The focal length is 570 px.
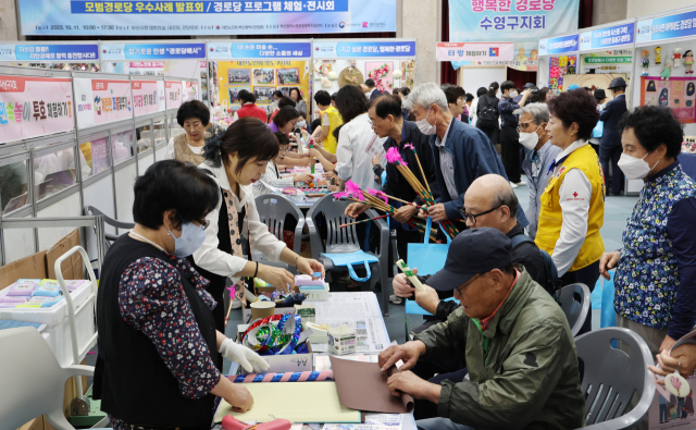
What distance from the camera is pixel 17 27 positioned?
12766 millimetres

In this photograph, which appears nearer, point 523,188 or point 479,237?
point 479,237

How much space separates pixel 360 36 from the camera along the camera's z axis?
1441 cm

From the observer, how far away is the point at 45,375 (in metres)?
1.95

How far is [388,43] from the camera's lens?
413 inches

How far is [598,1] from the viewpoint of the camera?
534 inches

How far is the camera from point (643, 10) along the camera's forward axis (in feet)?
41.0

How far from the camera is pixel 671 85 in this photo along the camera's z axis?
7.38m

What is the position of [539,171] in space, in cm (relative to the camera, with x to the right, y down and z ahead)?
(125, -28, 372)

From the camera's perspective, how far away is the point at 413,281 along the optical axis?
2.12 meters

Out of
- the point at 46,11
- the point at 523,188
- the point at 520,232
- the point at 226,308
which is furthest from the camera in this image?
the point at 46,11

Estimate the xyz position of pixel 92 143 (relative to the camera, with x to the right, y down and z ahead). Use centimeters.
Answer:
(-194, -55, 433)

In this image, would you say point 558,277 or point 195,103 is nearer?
point 558,277

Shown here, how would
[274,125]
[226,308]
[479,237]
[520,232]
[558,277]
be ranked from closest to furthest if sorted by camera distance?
[479,237] < [520,232] < [558,277] < [226,308] < [274,125]

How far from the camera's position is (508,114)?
28.8ft

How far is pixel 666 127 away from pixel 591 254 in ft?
2.50

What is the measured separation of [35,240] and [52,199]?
367 mm

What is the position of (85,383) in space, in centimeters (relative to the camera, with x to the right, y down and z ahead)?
(-129, 83, 280)

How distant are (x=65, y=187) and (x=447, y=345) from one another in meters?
2.87

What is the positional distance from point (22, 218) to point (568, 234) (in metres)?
2.58

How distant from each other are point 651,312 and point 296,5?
11.7 meters

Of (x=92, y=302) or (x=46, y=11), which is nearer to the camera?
(x=92, y=302)

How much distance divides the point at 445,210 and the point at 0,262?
2.27 metres
